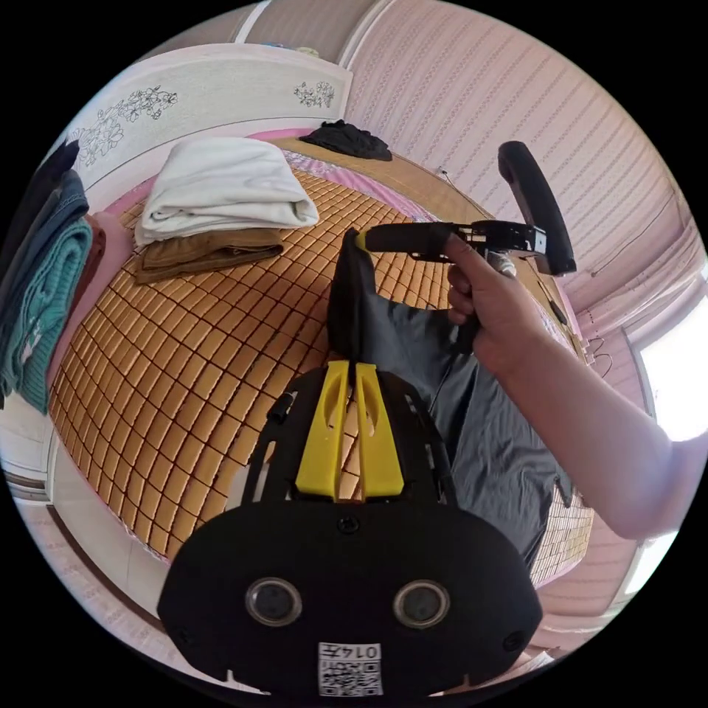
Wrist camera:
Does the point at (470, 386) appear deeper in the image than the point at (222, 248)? yep
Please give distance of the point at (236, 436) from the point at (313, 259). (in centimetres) 28.3 centimetres
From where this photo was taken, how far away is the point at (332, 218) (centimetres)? 37.5 centimetres
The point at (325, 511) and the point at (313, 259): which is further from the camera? the point at (313, 259)
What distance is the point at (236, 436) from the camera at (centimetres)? 18.8 centimetres
